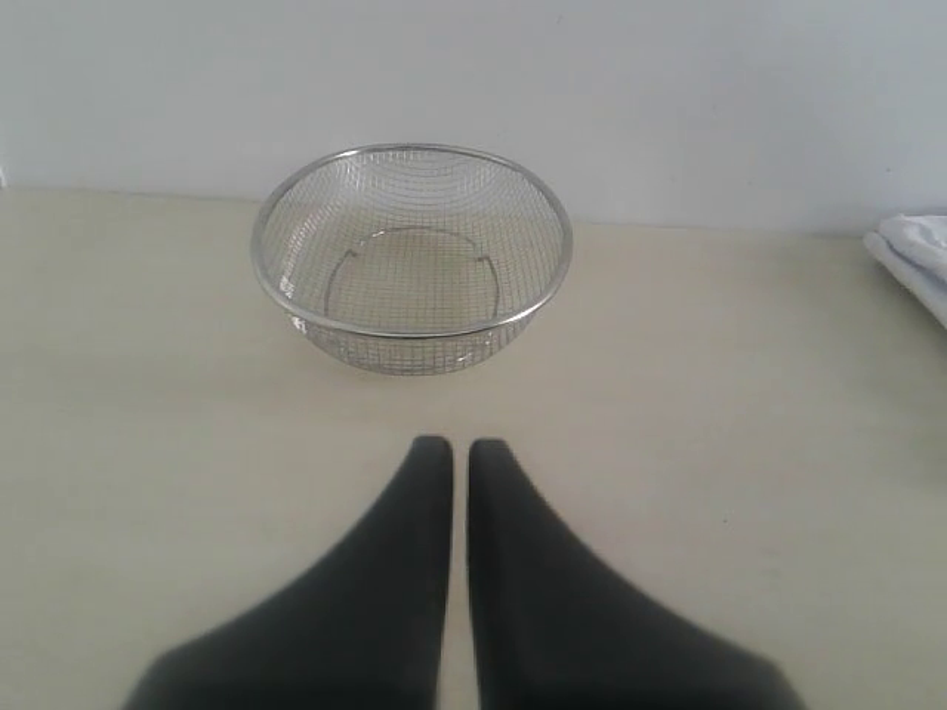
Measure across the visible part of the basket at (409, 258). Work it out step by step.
True span ≈ 20.0 cm
Opposite edges: (252, 258), (570, 258)
Apparent span = 570 - 252 = 318 px
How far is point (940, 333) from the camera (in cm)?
54.3
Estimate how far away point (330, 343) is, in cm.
43.0
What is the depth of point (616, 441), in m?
0.422
